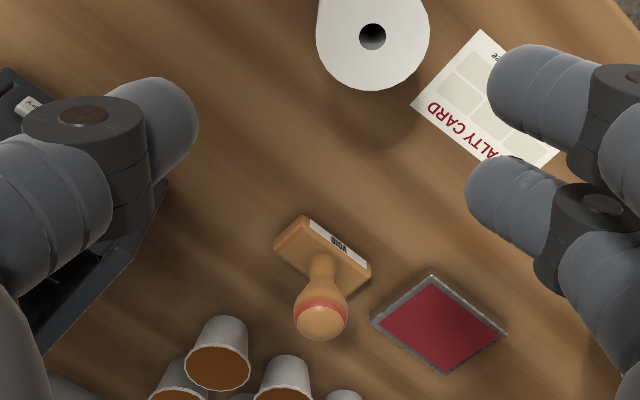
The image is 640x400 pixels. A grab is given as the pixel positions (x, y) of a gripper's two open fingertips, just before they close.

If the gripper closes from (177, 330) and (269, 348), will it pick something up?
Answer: Yes

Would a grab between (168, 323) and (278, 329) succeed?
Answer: Yes

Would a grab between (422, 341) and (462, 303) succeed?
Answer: No

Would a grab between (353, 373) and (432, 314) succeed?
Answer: No

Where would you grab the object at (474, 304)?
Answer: [[395, 349], [482, 287]]

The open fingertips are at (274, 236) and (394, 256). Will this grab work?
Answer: No

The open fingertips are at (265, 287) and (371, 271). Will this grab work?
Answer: Yes

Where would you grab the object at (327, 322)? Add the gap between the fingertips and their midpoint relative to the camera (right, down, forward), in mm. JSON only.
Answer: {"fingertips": [[272, 263], [372, 315]], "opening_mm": 71, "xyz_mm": [2, 53, 344]}

